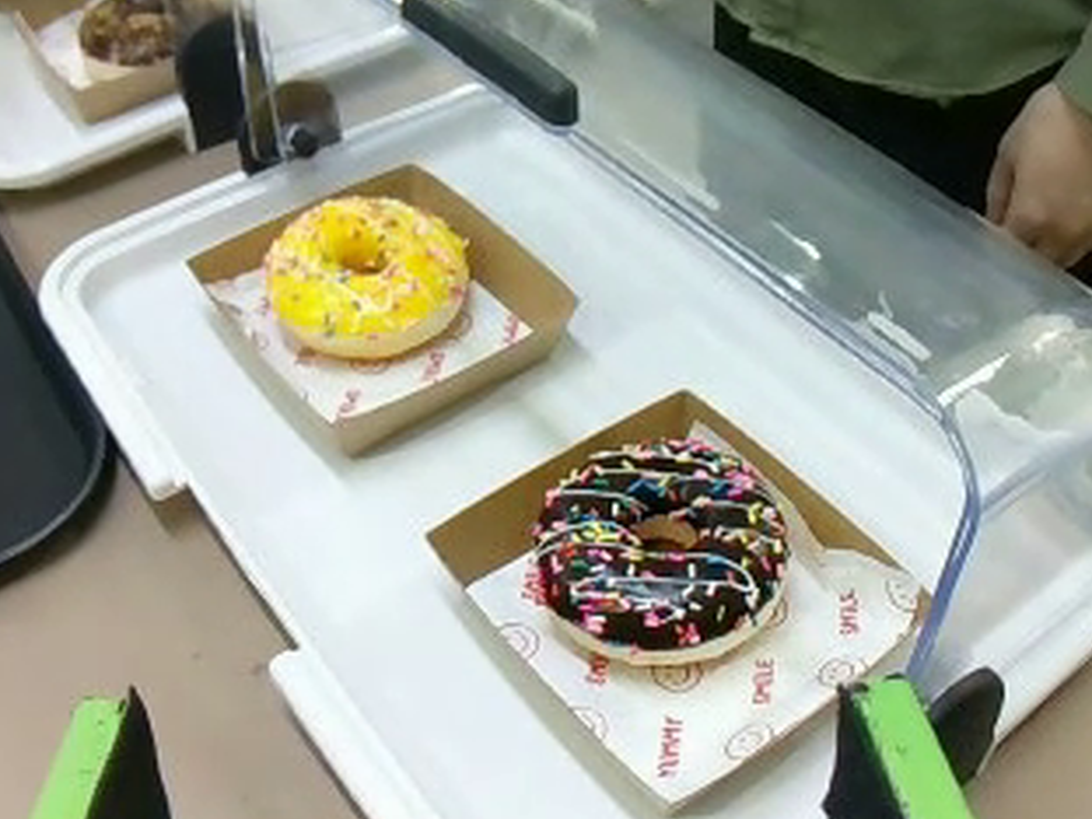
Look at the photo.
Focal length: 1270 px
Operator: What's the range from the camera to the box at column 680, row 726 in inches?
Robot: 16.8 inches
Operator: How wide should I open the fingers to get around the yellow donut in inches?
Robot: 3.6 inches
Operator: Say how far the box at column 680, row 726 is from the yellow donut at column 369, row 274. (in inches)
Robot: 10.1 inches
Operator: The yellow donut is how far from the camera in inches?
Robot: 22.6 inches
